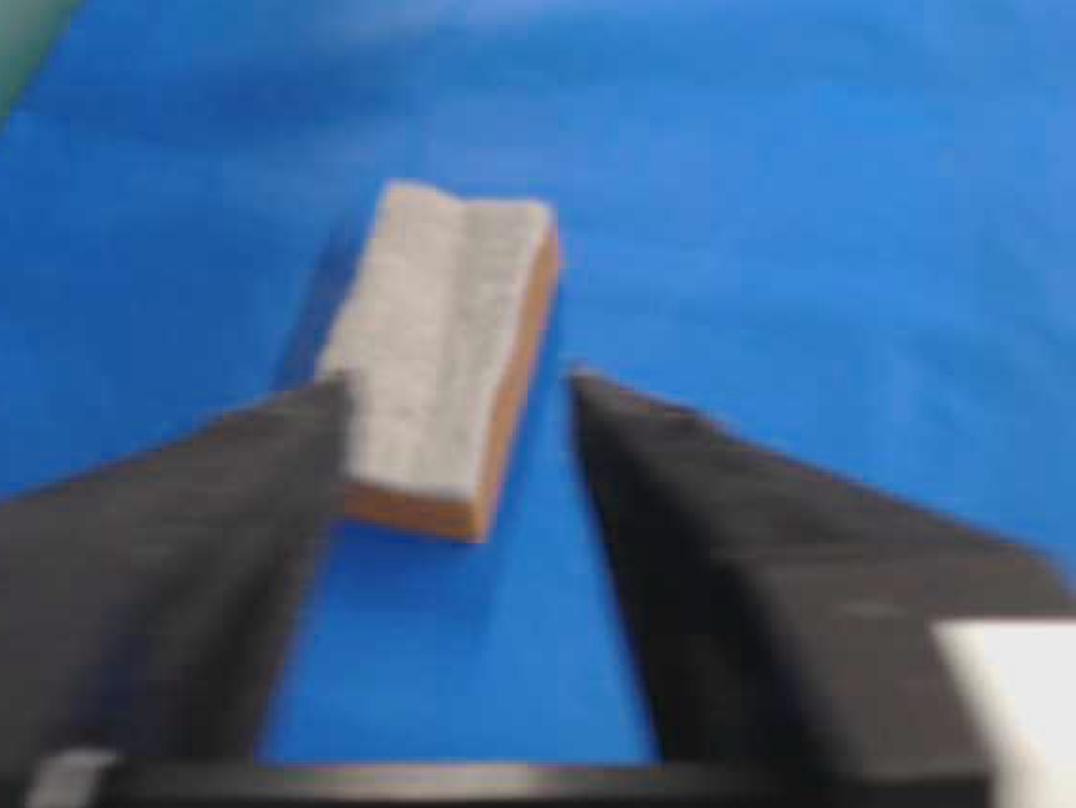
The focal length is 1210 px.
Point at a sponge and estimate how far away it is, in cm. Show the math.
Location: (438, 326)
Opposite edges: (332, 328), (528, 381)
Size in pixels = sqrt((528 - 332)^2 + (381 - 328)^2) = 203 px
Physical size: about 5.8 cm
Distance = focal length * physical size / size in pixels = 1210 * 5.8 / 203 = 34.6 cm
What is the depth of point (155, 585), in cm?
8.2
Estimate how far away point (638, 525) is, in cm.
10.1
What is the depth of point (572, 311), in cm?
38.1
